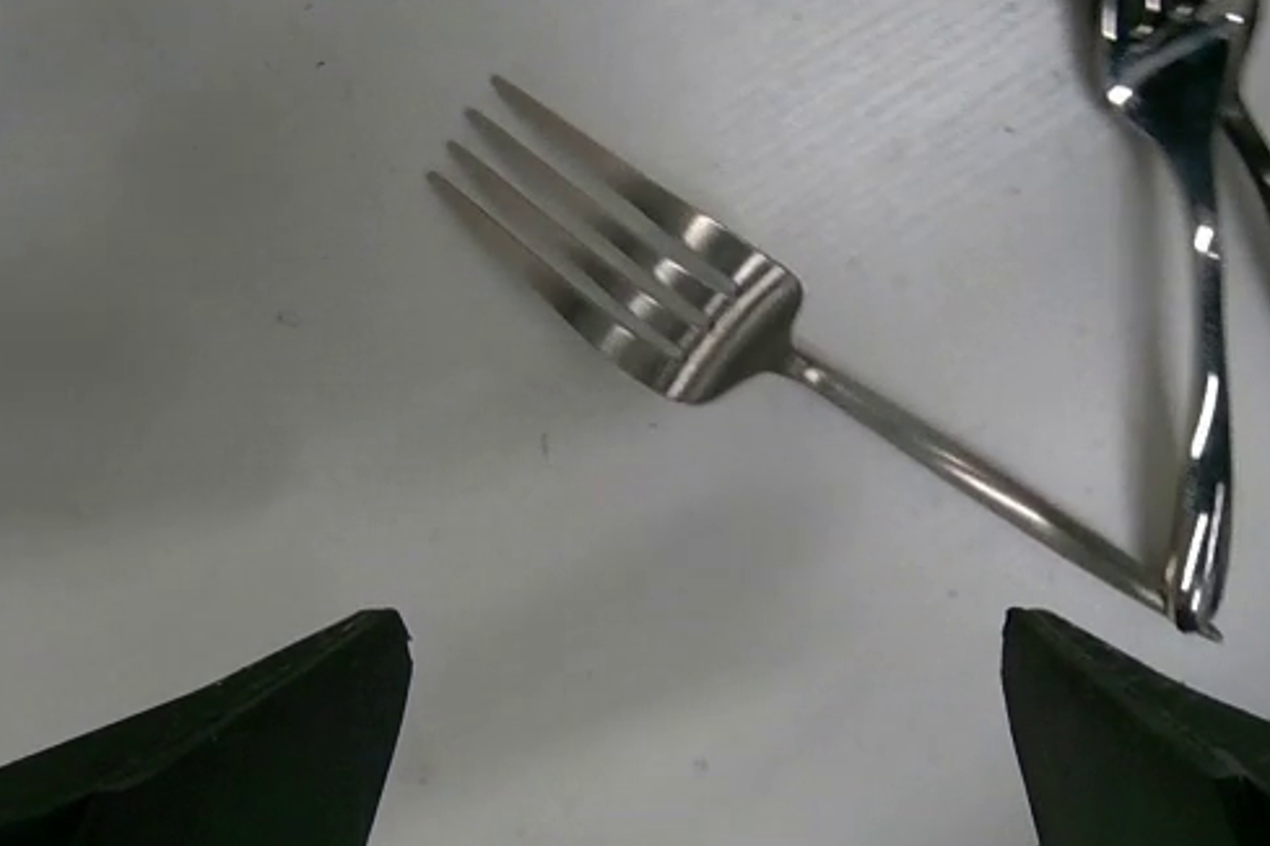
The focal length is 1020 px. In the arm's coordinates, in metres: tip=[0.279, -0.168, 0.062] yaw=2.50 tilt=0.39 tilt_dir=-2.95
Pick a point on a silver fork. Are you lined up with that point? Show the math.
Silver fork: at (686, 304)
Where the gripper would land: (637, 473)
Offset right in the picture ≈ 0.010 m
Offset up in the picture ≈ 0.032 m
Picture right, in the arm's axes = (cos(yaw), sin(yaw)) = (cos(2.50), sin(2.50)) = (-0.801, 0.598)
Picture up, in the arm's axes = (-sin(yaw), cos(yaw)) = (-0.598, -0.801)
Move = offset right × picture right + offset up × picture up = 0.010 × (-0.801, 0.598) + 0.032 × (-0.598, -0.801) = (-0.027, -0.020) m
Goal = tip + move = (0.279, -0.168) + (-0.027, -0.020) = (0.252, -0.188) m
Length of the move = √((-0.027)² + (-0.020)²) = 0.034 m
Lined up (within 0.02 m)? 0.034 ≥ 0.02, so no
